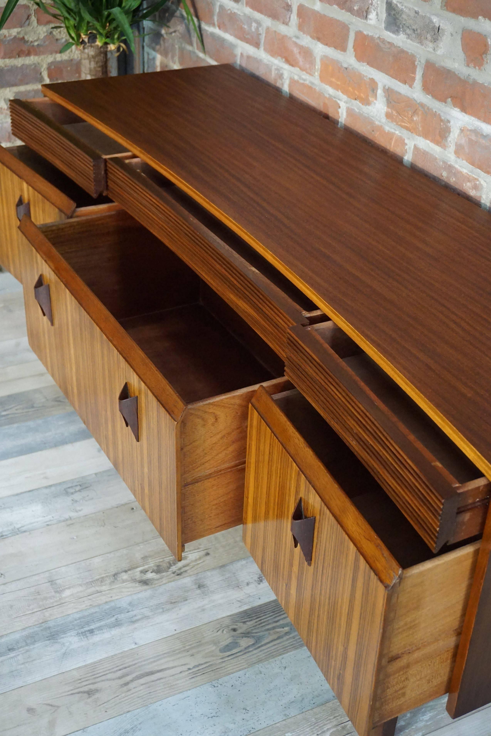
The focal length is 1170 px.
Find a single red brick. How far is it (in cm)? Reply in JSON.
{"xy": [447, 173], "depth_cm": 220.1}
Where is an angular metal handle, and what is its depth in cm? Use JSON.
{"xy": [303, 531], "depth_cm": 179.7}
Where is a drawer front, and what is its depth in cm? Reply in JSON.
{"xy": [103, 388], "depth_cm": 218.1}
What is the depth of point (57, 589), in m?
2.185
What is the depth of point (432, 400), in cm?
165.9
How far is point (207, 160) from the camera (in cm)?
221.6
